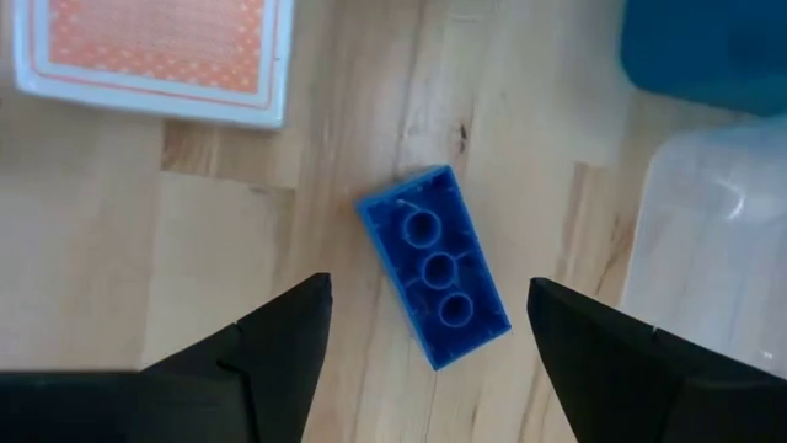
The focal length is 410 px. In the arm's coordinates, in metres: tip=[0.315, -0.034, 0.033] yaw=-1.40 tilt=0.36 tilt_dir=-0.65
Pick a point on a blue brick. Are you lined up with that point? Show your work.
Blue brick: pixel (433, 267)
Spot straight below the gripper: (407, 269)
Offset right in the picture ≈ 0.009 m
Offset up in the picture ≈ 0.000 m
Picture right, in the arm's axes = (cos(yaw), sin(yaw)) = (cos(-1.40), sin(-1.40)) = (0.170, -0.985)
Picture up, in the arm's axes = (-sin(yaw), cos(yaw)) = (0.985, 0.170)
Move = offset right × picture right + offset up × picture up = 0.009 × (0.170, -0.985) + 0.000 × (0.985, 0.170) = (0.002, -0.009) m
Goal = tip + move = (0.315, -0.034) + (0.002, -0.009) = (0.317, -0.043) m
Distance to move = √(0.002² + (-0.009)²) = 0.009 m
Lined up (within 0.02 m)? 0.009 < 0.02, so yes
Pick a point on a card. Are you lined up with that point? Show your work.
Card: pixel (155, 55)
Spot straight below the gripper: (407, 269)
Offset right in the picture ≈ -0.072 m
Offset up in the picture ≈ 0.064 m
Picture right, in the arm's axes = (cos(yaw), sin(yaw)) = (cos(-1.40), sin(-1.40)) = (0.170, -0.985)
Picture up, in the arm's axes = (-sin(yaw), cos(yaw)) = (0.985, 0.170)
Move = offset right × picture right + offset up × picture up = -0.072 × (0.170, -0.985) + 0.064 × (0.985, 0.170) = (0.051, 0.082) m
Goal = tip + move = (0.315, -0.034) + (0.051, 0.082) = (0.366, 0.048) m
Distance to move = √(0.051² + 0.082²) = 0.097 m
Lined up (within 0.02 m)? 0.097 ≥ 0.02, so no
